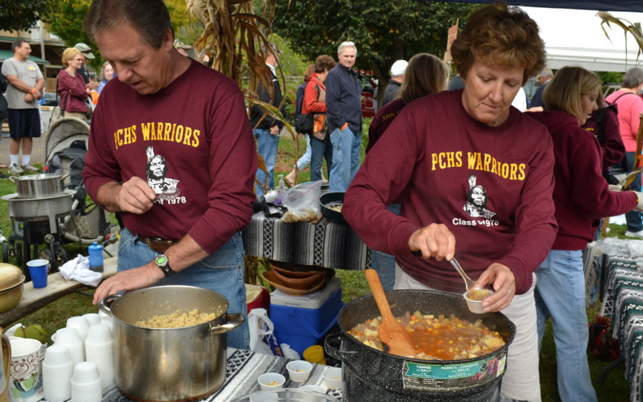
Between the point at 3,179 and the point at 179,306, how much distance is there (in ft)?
29.5

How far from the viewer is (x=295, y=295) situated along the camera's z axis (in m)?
3.85

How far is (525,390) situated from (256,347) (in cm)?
166

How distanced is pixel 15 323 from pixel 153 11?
2992 mm

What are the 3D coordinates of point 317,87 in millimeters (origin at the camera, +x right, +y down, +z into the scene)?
(-54, -1658, 8187)

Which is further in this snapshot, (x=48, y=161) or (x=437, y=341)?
(x=48, y=161)

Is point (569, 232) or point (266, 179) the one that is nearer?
point (569, 232)

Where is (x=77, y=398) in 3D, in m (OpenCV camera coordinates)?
(-0.63, 0.51, 1.50)

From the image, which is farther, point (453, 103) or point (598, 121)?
point (598, 121)

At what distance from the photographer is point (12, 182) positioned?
9189 mm

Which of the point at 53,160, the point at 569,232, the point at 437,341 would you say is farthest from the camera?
the point at 53,160

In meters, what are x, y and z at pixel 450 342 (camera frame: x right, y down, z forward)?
(0.35, 0.38, 1.51)

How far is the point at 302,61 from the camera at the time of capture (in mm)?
18635

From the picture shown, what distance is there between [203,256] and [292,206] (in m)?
2.12

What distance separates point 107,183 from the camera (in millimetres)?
2143

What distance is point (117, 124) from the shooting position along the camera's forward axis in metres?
2.11

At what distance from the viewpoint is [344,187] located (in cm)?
754

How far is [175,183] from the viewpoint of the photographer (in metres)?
2.03

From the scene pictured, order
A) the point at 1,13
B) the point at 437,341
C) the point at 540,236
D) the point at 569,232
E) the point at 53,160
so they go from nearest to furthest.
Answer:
1. the point at 437,341
2. the point at 540,236
3. the point at 569,232
4. the point at 53,160
5. the point at 1,13

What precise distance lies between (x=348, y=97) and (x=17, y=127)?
19.0 ft

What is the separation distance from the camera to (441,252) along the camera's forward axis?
1.51m

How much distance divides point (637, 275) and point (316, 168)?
5.54 m

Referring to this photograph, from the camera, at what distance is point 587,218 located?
2.94 metres
